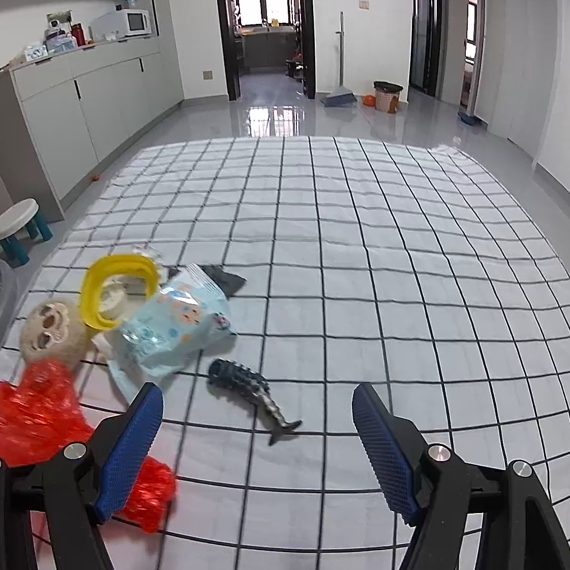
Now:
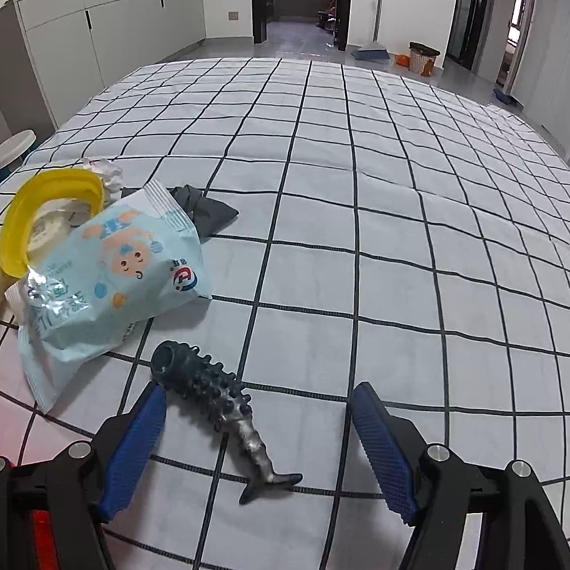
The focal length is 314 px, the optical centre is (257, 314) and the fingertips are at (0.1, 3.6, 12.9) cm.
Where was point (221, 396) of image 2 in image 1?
[252, 384]
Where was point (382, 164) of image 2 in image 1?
[340, 231]
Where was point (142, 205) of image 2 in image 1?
[189, 281]
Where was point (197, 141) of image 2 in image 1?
[208, 227]
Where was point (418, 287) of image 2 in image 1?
[365, 313]
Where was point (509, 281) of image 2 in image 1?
[436, 298]
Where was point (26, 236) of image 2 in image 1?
[96, 301]
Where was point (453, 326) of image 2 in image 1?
[390, 333]
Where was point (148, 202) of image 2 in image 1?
[191, 278]
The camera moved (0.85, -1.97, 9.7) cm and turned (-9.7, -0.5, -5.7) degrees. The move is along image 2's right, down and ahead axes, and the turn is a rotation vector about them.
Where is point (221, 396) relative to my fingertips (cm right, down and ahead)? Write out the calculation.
Same point in image 1: (252, 384)
Lens distortion: small
Without the rotation = (252, 384) rotated by (9.7, 0.5, 5.7) degrees = (251, 329)
Parallax in y = 329 - 396 = -67 px
Pixels from centre = 329 - 314 = 15 px
Depth = (focal length · move down - pixels from centre · move ahead) / parallax = (314 · (-1.97) - 15 · 9.7) / (-67) = (-618.58 - 145.5) / (-67) = -764.08 / (-67) = 11.4 cm
Right of the camera = (x - centre x) · depth / focal length = (221 - 257) · 11.4 / 314 = -1.3 cm
Down from the camera = (y - centre y) · depth / focal length = (396 - 314) · 11.4 / 314 = 3.0 cm
Offset = (right, down, depth) - fingertips = (-1.3, 3.0, 11.4) - (0.1, 3.6, 12.9) = (-1.4, -0.6, -1.5) cm
Is that point where the fingertips would close? yes
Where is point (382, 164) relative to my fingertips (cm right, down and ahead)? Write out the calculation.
Same point in image 1: (340, 231)
Lens distortion: too large to triangulate
Depth ≈ 20.3 cm
Right of the camera ≈ 9.4 cm
Down from the camera ≈ -11.3 cm
Offset = (right, down, depth) - fingertips = (9.4, -11.3, 20.3) - (0.1, 3.6, 12.9) = (9.3, -14.9, 7.4) cm
Is that point where the fingertips would close? no
